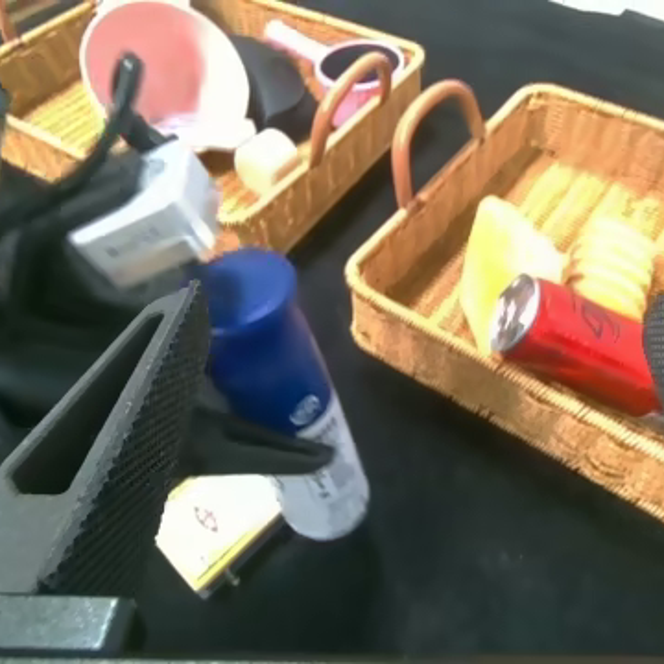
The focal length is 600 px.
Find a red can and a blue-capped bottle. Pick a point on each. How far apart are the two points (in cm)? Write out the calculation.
Red can: pixel (559, 334), depth ~ 34.4 cm
Blue-capped bottle: pixel (268, 371), depth ~ 24.2 cm
Difference in the image plane ~ 14.9 cm
Depth difference = 34.4 - 24.2 = 10.2 cm
Straight-line distance = sqrt(difference in the image plane**2 + depth difference**2) = sqrt(14.9**2 + 10.2**2) = 18.1 cm
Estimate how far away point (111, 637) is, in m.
0.062
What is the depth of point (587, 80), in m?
0.661
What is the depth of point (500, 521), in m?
0.379
